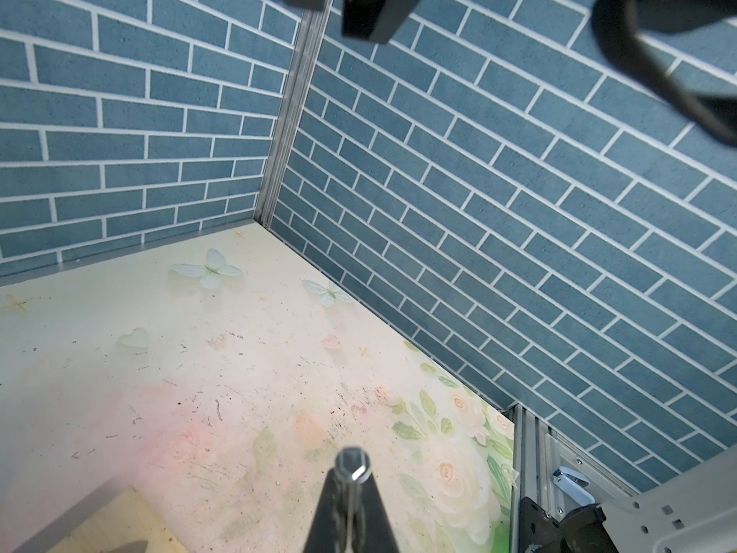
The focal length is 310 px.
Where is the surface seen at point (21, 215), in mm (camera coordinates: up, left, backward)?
(74, 444, -370)

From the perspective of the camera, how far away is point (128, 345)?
1.213 ft

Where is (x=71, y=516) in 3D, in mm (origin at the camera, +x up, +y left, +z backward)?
(-194, 259, -238)

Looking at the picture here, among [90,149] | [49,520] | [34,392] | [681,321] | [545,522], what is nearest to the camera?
[49,520]

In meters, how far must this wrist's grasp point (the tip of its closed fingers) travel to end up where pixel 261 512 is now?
0.302

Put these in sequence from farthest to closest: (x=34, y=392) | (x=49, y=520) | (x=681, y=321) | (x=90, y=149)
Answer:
(x=681, y=321)
(x=90, y=149)
(x=34, y=392)
(x=49, y=520)

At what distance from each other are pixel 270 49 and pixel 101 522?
68.3 centimetres

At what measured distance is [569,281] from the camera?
562 mm

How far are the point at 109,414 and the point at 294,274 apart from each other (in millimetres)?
384

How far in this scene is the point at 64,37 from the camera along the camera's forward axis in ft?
1.086

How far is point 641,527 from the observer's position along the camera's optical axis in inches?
11.06

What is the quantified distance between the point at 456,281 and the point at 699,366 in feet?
1.288

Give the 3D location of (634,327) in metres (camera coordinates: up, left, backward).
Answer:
(-0.082, -0.443, -0.545)

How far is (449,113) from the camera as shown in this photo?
554mm

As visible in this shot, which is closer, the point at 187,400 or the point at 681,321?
the point at 187,400

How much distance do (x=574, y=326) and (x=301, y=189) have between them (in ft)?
1.999

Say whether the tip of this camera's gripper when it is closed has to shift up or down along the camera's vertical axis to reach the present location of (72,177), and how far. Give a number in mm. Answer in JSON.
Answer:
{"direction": "up", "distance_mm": 183}

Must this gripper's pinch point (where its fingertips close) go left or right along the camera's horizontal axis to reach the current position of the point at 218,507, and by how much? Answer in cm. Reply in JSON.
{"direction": "left", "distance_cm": 14.8}

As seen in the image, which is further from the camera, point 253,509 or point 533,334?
point 533,334

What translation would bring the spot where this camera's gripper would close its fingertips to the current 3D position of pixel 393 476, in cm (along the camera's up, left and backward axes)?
(-20.2, -3.9, -32.1)

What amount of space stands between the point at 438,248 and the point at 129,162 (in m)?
0.547

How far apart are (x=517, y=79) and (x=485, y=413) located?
1.760 ft

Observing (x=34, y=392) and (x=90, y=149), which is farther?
(x=90, y=149)

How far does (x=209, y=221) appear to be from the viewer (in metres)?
0.655

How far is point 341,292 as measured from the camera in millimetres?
676

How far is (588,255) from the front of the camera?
21.18 inches

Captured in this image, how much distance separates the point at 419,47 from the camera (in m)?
0.539
